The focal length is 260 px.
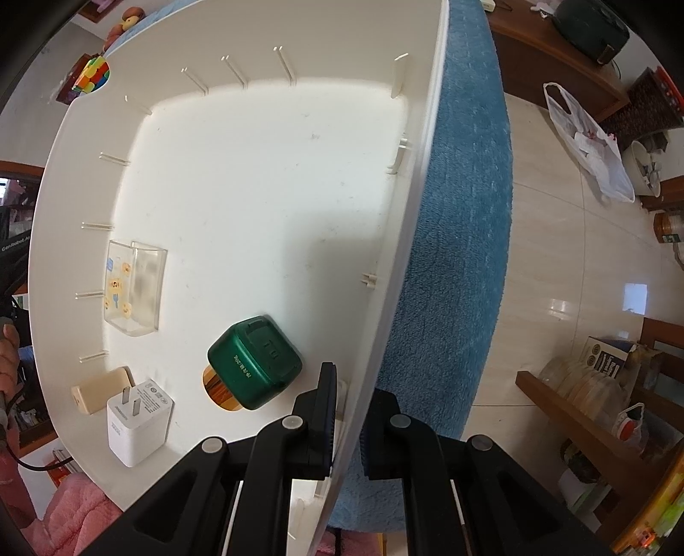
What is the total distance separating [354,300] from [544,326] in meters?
0.896

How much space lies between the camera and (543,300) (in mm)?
707

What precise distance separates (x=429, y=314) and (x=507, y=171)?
95 millimetres

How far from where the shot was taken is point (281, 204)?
13.2cm

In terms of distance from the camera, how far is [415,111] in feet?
0.372

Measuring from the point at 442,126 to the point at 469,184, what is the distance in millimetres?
37

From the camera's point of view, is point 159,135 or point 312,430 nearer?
point 312,430

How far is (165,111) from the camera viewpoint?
0.135m

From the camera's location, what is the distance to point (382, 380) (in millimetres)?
133

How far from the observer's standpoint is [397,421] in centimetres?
7.8

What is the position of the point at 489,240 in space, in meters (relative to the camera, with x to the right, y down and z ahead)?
(0.074, -0.032, 0.119)

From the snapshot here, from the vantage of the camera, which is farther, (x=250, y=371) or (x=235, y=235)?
(x=235, y=235)

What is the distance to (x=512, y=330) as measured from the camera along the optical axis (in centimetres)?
73.1

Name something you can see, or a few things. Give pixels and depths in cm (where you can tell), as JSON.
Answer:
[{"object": "white storage box", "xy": [405, 240]}, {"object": "colourful cube", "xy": [91, 75]}, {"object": "clear plastic case", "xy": [133, 287]}, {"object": "gold cap", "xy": [224, 393], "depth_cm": 11.2}, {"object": "beige block", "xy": [101, 389]}, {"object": "white plug adapter", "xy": [136, 422], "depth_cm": 11.9}]

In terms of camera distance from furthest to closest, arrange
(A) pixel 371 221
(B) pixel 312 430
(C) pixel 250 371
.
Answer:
1. (A) pixel 371 221
2. (C) pixel 250 371
3. (B) pixel 312 430

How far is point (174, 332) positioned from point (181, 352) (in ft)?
0.047

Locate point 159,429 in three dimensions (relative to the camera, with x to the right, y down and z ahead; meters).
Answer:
(-0.145, 0.099, 0.149)

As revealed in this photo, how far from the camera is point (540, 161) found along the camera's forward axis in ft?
2.136
